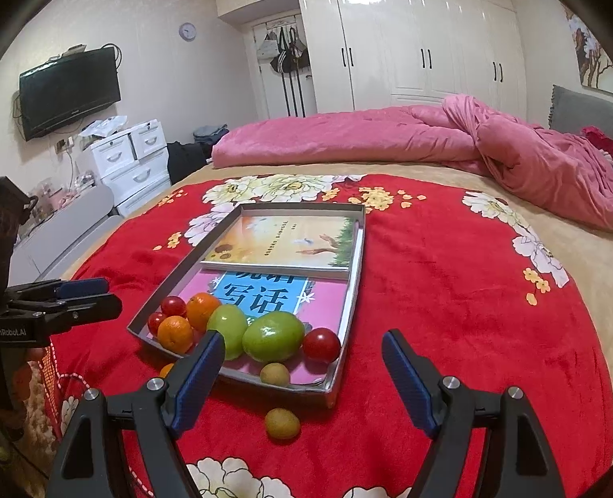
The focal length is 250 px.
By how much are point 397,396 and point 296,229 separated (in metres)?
0.28

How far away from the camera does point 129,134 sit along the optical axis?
3.616 feet

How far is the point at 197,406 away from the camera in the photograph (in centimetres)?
7.1

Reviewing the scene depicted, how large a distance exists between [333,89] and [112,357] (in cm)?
276.0

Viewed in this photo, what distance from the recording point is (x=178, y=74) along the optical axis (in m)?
1.70

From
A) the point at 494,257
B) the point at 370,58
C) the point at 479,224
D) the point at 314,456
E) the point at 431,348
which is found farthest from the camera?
the point at 370,58

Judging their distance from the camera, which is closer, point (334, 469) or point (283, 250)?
point (334, 469)

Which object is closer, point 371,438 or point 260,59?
point 371,438

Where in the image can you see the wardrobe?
(408, 46)

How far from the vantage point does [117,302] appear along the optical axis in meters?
0.14

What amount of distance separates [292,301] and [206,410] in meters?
0.15

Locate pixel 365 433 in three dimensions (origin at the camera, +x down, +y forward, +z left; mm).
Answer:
(132, 137, -43)

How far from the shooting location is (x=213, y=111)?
7.494 ft

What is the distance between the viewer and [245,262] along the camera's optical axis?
314 millimetres

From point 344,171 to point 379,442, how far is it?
2.015 ft

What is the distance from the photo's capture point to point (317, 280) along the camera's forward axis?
11.35 inches

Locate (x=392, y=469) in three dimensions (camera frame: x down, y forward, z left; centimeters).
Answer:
(14.7, 10.9, -5.9)

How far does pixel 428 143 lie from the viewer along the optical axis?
2.024 feet
